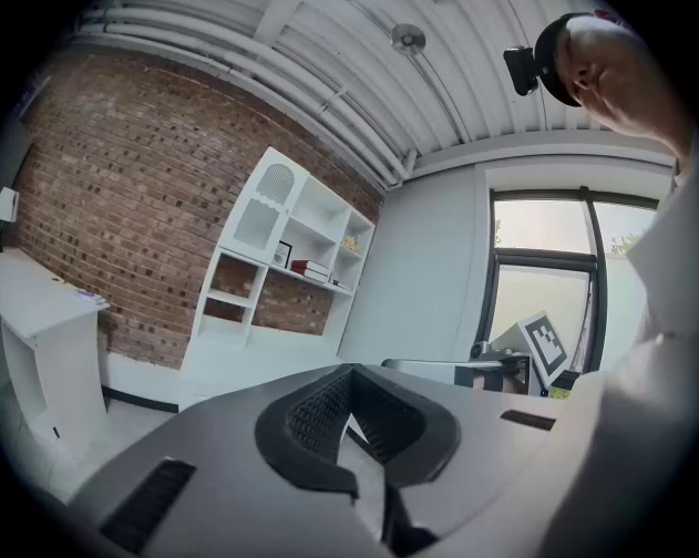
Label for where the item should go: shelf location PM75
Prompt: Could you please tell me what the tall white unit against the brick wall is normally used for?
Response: Storing and displaying things

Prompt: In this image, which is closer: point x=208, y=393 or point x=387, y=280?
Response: point x=208, y=393

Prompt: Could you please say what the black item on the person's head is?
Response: A cap or similar headwear

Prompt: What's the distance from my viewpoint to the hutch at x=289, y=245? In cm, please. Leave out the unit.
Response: 119

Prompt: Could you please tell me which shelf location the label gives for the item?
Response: The label gives shelf location PM75.

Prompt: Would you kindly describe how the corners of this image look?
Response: The corners are dark, with the wide-angle view fading to black around the edges.

